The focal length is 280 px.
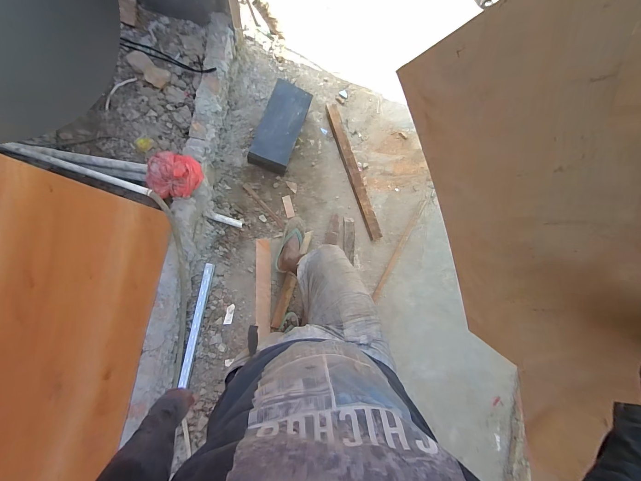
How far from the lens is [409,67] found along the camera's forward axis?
64.0 cm

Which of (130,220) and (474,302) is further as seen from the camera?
(130,220)

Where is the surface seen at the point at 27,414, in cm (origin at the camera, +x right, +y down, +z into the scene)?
(-77.1, 45.9, 74.8)

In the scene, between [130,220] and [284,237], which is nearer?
[130,220]

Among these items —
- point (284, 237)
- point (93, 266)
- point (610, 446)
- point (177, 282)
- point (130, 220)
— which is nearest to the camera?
point (610, 446)

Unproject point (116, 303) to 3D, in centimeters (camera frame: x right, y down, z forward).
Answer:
(-68.1, 21.1, 94.7)

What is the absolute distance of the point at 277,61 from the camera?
169.3 centimetres

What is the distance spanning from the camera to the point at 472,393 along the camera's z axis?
4.878 ft

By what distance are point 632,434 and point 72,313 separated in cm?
120.8

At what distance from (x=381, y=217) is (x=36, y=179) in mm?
1378

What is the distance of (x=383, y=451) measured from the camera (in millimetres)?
287

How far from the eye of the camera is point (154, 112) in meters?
1.246

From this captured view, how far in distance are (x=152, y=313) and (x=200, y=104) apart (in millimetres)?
905

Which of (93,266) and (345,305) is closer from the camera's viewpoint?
(345,305)

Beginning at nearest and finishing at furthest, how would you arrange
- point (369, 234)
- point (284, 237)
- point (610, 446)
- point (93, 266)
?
point (610, 446), point (93, 266), point (284, 237), point (369, 234)

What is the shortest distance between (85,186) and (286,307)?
0.932 meters

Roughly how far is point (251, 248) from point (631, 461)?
1.306m

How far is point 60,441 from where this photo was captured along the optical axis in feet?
2.737

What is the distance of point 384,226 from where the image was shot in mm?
1603

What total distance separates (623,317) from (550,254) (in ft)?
0.447

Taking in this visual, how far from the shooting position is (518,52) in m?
0.431

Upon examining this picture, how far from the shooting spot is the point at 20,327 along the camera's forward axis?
0.693m

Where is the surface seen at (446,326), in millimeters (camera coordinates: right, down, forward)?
(672, 458, 1515)
